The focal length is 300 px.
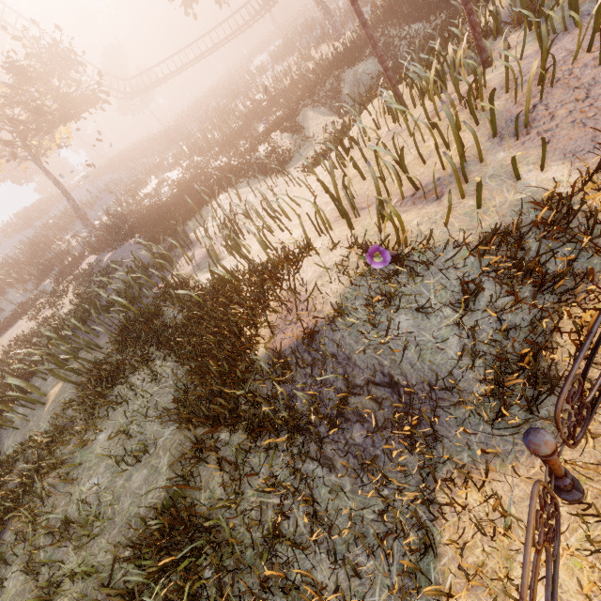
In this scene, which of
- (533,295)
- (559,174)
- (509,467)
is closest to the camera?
(509,467)

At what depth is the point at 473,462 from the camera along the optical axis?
2986 millimetres

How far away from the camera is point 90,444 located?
6.02 m

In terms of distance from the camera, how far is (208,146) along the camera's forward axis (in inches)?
899

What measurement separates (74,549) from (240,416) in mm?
3158

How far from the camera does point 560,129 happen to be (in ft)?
15.0

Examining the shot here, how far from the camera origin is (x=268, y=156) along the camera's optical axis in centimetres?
1459

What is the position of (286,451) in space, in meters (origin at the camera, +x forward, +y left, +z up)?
(3.76, 0.17, -1.89)

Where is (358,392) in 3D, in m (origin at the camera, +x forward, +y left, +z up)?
(3.99, -0.77, -1.23)

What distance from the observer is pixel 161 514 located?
12.9 ft

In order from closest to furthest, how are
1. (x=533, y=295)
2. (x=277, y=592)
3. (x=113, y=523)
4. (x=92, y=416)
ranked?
(x=277, y=592) < (x=533, y=295) < (x=113, y=523) < (x=92, y=416)

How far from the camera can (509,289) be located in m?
3.85

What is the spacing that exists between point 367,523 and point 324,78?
57.7ft

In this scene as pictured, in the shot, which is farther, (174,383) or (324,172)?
(324,172)

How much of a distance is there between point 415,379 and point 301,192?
7216 millimetres

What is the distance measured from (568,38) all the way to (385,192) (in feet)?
15.4

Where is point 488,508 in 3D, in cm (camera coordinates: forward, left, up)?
(279, -175, -193)

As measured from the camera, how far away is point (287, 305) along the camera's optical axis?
4867 mm

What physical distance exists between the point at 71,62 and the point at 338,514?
2514 centimetres

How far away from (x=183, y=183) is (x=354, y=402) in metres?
18.7

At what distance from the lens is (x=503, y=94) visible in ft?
18.7

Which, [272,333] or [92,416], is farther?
[92,416]
